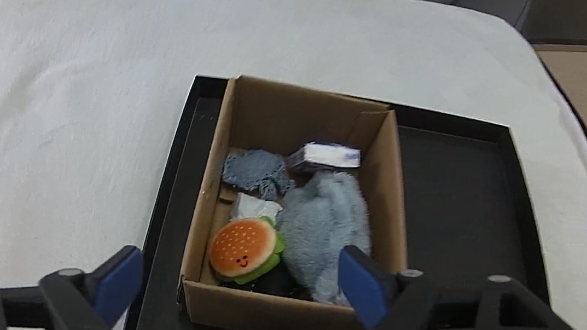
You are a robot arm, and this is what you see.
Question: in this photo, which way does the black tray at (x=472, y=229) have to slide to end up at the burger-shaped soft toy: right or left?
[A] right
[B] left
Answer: [B] left

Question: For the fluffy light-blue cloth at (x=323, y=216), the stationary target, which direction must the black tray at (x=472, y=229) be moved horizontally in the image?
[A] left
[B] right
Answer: [A] left

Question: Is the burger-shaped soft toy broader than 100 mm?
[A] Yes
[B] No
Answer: [B] No

